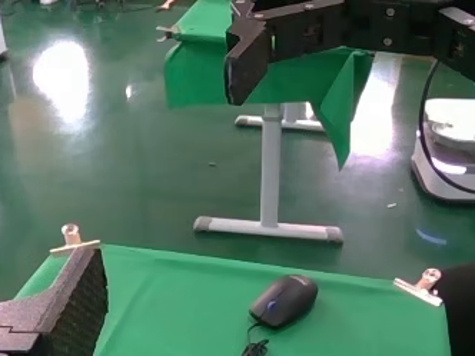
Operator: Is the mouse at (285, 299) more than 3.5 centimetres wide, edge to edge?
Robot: Yes.
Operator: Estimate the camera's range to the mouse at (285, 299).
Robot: The mouse at (285, 299) has a depth from the camera of 84 centimetres.
